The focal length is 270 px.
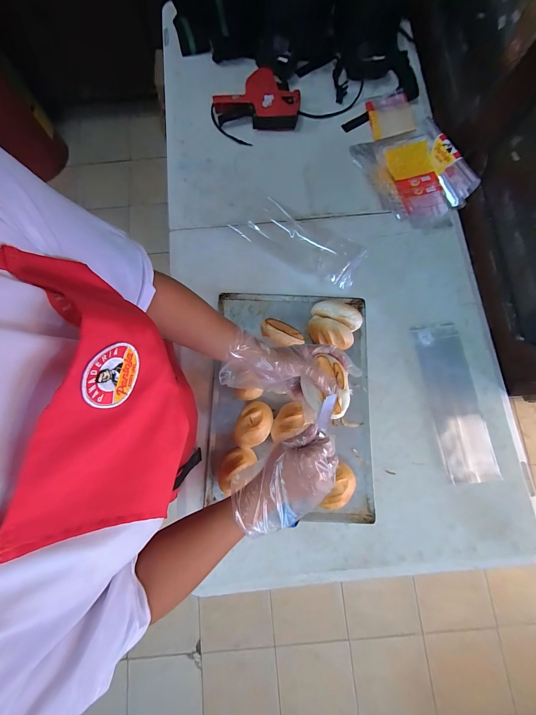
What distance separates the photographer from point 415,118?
691 millimetres

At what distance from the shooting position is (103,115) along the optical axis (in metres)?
1.574

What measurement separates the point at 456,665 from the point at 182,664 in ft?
3.476

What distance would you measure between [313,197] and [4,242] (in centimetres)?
63.8

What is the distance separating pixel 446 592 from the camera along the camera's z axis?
110.9 centimetres

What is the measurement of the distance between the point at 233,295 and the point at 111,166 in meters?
1.495

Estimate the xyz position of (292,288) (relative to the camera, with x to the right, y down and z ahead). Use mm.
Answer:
(52, -156, 614)

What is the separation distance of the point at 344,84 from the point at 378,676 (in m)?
1.972

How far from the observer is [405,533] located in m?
0.524

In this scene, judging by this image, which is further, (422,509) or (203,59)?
(203,59)

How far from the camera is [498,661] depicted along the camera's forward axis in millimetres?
1096

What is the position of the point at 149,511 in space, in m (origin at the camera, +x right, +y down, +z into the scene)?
(-0.100, 0.128, 0.223)

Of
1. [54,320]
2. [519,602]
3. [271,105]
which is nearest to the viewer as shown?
[54,320]

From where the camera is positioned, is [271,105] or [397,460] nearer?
[397,460]

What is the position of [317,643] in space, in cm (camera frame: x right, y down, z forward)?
(18.9, 112.3, 108.6)

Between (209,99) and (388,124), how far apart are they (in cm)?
46.0

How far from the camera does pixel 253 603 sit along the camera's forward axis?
3.602 ft

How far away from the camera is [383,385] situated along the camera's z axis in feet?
1.921

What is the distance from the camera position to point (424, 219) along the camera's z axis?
65.5cm

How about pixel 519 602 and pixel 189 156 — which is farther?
pixel 519 602

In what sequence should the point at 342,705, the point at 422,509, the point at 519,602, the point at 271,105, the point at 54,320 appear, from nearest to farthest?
1. the point at 54,320
2. the point at 422,509
3. the point at 271,105
4. the point at 342,705
5. the point at 519,602

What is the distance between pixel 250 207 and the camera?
644 millimetres

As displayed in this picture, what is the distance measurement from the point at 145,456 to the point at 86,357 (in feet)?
0.346
